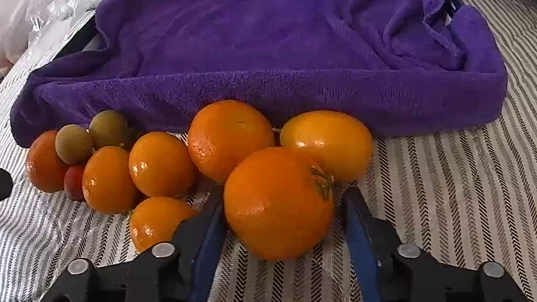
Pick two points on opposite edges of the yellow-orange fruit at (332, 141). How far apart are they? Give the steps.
Real span ≈ 3.9 cm
Opposite edges: (295, 116), (370, 166)
Apparent span = √((370 - 295)² + (166 - 116)²) = 90 px
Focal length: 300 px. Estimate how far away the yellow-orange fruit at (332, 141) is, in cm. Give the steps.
Depth = focal length · real span / apparent span = 300 · 3.9 / 90 = 13.0 cm
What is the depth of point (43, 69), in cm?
18.3
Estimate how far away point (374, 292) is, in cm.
6.7
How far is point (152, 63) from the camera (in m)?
0.212
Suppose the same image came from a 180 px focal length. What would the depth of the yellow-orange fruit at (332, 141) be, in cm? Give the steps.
Depth = focal length · real span / apparent span = 180 · 3.9 / 90 = 7.8 cm
